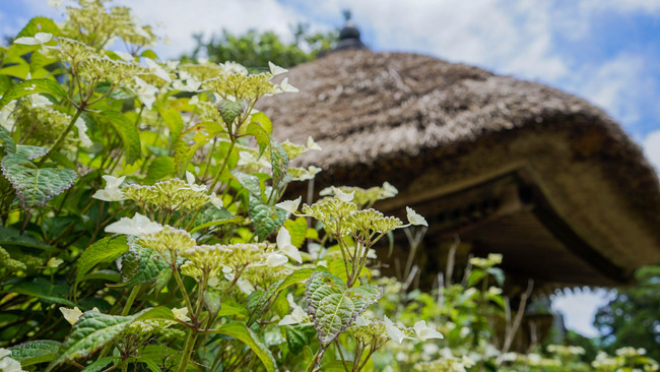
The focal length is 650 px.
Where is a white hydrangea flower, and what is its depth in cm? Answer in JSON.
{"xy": [134, 226], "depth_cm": 39.0}
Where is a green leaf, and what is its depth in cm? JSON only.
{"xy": [336, 304], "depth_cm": 40.7}
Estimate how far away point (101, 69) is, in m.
0.51
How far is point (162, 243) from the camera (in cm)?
38.1
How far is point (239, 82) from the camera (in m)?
0.49
